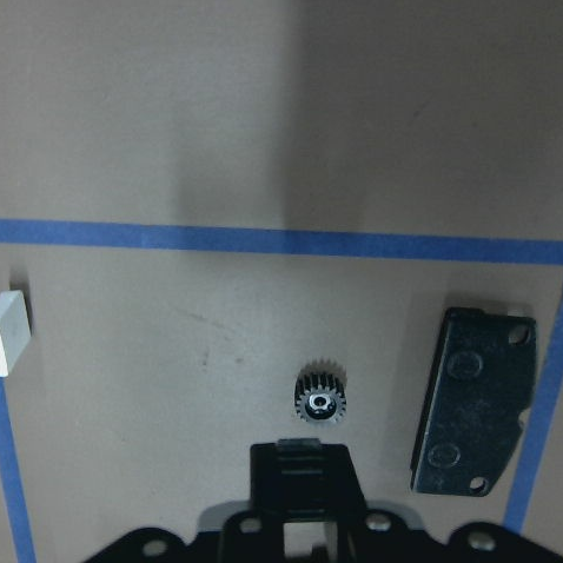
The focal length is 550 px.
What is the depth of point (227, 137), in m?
0.20
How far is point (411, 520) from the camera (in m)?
0.27
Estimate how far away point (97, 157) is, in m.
0.20
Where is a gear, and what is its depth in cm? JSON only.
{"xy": [319, 391], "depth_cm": 22.7}
